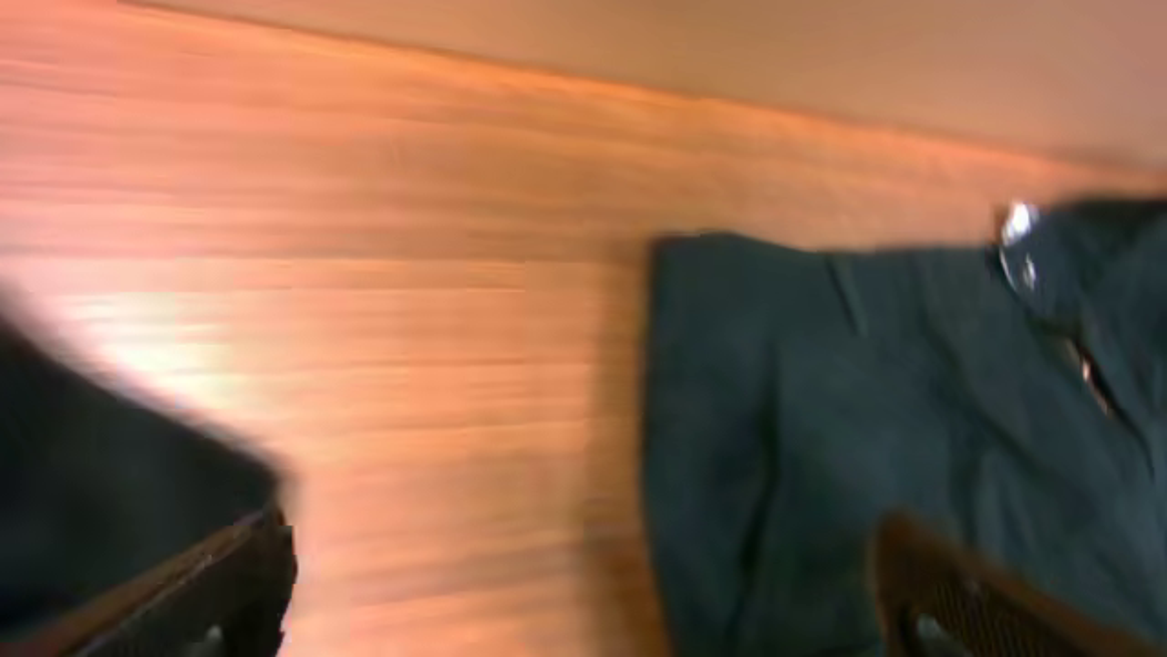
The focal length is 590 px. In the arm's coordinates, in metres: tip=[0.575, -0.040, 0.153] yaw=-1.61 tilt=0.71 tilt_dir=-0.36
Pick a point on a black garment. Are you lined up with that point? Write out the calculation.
Black garment: pixel (868, 389)
Going straight down, the gripper lands at: (478, 488)
Gap right in the picture ≈ 0.192 m
Gap up in the picture ≈ 0.048 m
Picture right, in the arm's axes = (cos(yaw), sin(yaw)) = (cos(-1.61), sin(-1.61)) = (-0.039, -0.999)
Picture up, in the arm's axes = (-sin(yaw), cos(yaw)) = (0.999, -0.039)
Move = gap right · picture right + gap up · picture up = 0.192 · (-0.039, -0.999) + 0.048 · (0.999, -0.039) = (0.040, -0.194) m
Target = tip + move = (0.575, -0.040) + (0.040, -0.194) = (0.615, -0.234) m
Distance to move = √(0.040² + (-0.194)²) = 0.198 m
Lined up (within 0.02 m)? 0.198 ≥ 0.02, so no
